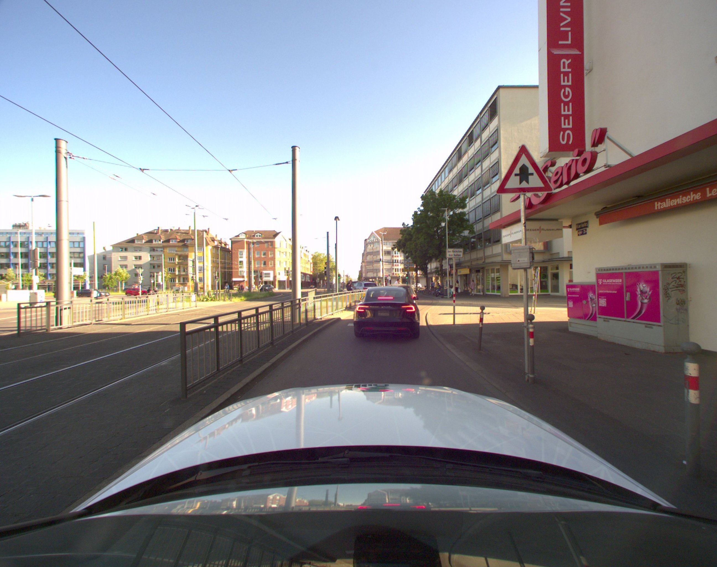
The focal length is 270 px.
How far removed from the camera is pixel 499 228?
9496 millimetres

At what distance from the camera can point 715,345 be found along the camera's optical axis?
4.81 metres

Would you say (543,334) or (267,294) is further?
(267,294)

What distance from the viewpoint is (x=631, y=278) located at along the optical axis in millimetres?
5751

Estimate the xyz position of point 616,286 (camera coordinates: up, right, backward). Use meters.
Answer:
(-0.10, 5.74, -6.09)

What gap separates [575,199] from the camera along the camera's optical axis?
6.31 meters

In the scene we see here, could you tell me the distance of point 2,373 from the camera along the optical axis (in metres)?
4.43

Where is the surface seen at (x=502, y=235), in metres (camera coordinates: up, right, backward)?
(1.56, 4.76, -9.19)

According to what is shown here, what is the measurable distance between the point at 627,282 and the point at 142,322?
15.3 meters

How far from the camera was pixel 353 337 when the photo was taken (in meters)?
7.33

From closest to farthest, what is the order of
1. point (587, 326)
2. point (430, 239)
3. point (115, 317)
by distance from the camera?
point (587, 326) → point (115, 317) → point (430, 239)

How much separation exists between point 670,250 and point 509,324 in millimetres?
4309

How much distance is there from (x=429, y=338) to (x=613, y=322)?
416 cm

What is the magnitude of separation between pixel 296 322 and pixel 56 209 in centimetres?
925

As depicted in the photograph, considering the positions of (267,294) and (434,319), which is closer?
(434,319)

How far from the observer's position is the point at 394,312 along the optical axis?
6903 mm

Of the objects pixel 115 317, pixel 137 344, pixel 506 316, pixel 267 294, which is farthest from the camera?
pixel 267 294

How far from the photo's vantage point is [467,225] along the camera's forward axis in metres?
27.0

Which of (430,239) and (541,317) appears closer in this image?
(541,317)

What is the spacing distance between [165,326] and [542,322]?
13.3m

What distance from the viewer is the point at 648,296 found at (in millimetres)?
5388

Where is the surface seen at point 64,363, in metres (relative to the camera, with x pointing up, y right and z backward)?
(-1.52, -5.61, -5.03)

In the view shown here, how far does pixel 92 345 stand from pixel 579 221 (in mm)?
13275
